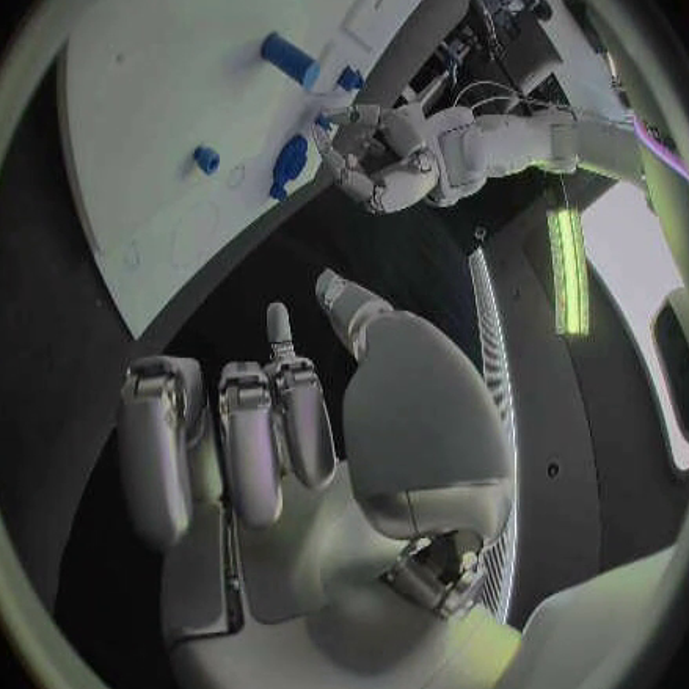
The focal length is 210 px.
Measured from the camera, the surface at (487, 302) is 2.216 meters away.
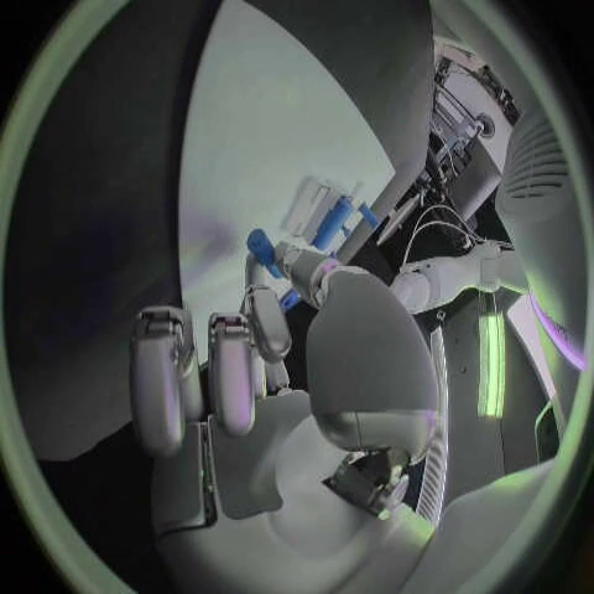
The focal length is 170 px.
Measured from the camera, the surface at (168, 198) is 0.072 meters away.
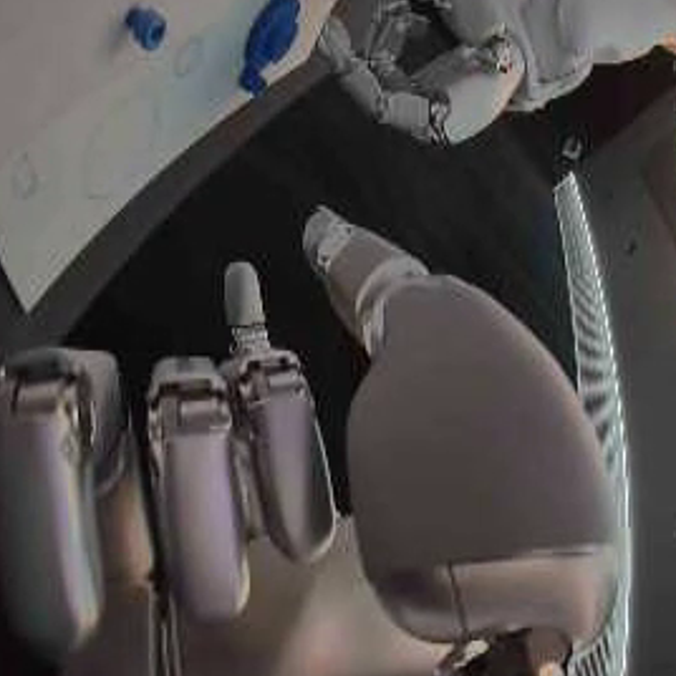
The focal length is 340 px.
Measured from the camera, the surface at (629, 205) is 1.925 meters away.
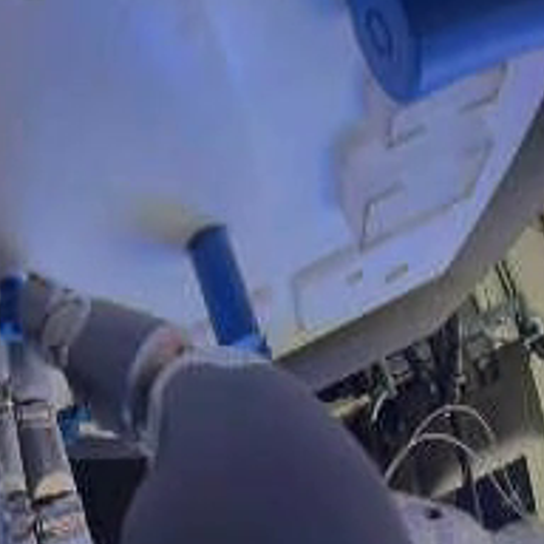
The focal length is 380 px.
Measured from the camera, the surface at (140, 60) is 0.094 meters away.
